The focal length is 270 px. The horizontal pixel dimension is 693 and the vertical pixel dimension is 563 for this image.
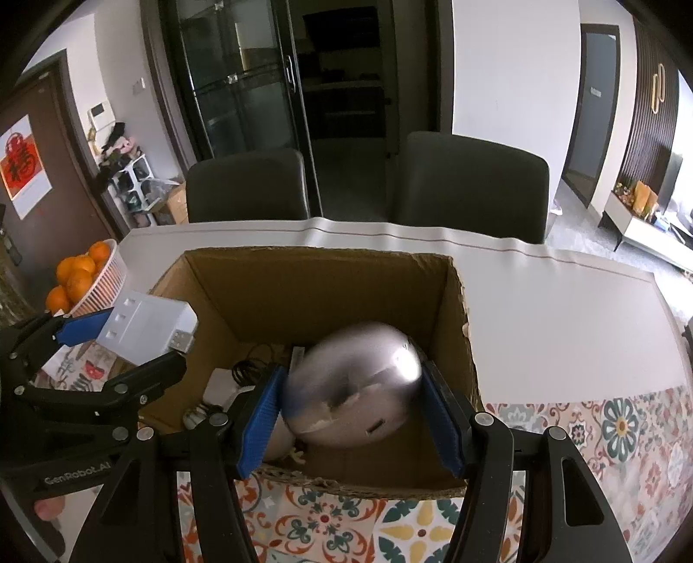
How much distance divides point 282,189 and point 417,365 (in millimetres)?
500

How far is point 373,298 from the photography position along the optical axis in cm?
21.2

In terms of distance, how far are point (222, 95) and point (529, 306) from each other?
1.664 metres

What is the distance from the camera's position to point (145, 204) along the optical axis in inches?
52.53

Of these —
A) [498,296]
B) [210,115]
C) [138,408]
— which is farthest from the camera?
[210,115]

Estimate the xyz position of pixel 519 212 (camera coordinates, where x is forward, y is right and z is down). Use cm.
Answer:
(50.5, 39.0, -19.8)

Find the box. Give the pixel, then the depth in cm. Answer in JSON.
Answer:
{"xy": [320, 277], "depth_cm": 20.4}

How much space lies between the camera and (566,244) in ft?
4.840

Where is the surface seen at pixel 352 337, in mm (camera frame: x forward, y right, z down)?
(108, 1, 16)

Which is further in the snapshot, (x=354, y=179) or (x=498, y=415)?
(x=354, y=179)

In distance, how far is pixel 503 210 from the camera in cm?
51.8

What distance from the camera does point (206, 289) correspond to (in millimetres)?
244

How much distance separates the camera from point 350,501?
0.197m

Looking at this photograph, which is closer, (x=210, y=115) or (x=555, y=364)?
(x=555, y=364)

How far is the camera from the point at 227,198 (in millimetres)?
547

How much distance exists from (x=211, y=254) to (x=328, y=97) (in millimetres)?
3126

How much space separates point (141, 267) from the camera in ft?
1.540

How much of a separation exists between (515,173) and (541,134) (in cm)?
76.4
